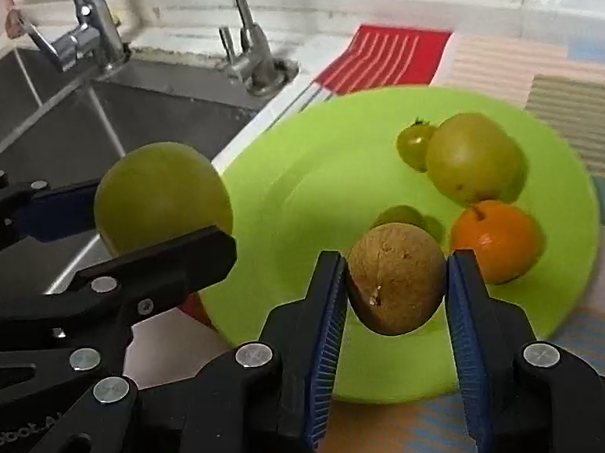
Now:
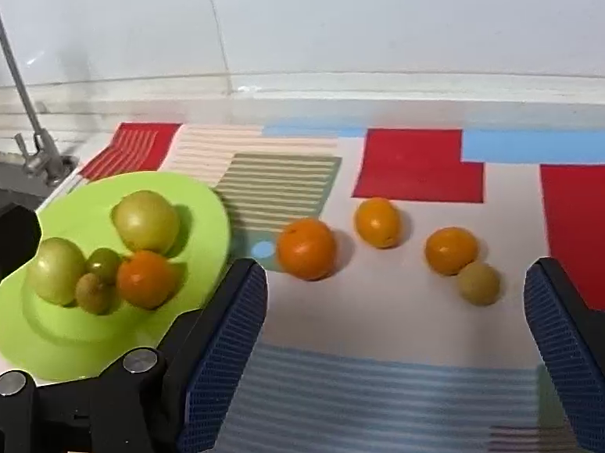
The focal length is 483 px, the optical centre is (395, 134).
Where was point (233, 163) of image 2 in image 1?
[535, 87]
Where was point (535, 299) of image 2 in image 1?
on the gripper
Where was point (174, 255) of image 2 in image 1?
[502, 204]
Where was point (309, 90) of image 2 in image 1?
out of view
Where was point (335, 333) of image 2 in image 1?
out of view
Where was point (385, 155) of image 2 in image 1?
out of view
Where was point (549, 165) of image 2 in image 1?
out of view
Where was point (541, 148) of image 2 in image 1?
out of view
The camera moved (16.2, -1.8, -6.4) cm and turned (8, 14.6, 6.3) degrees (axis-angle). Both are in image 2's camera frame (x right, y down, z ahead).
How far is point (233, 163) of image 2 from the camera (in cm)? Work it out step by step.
Same point in image 1: (535, 87)
Lens distortion: too large to triangulate
Estimated depth: about 43.5 cm
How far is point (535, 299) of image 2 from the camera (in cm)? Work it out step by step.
Same point in image 1: it moves with the camera, so can't triangulate
Estimated depth: about 10.6 cm
